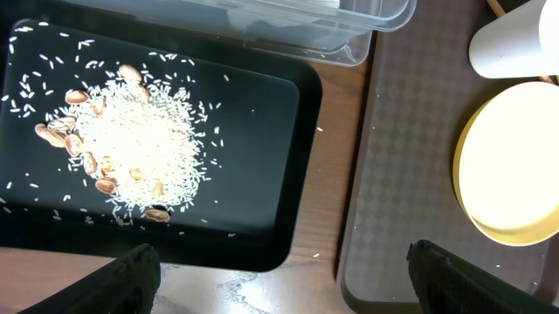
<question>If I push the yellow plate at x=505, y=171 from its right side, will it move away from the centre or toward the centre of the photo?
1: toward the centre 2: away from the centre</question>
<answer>1</answer>
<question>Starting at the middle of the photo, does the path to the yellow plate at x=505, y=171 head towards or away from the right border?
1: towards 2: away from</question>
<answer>1</answer>
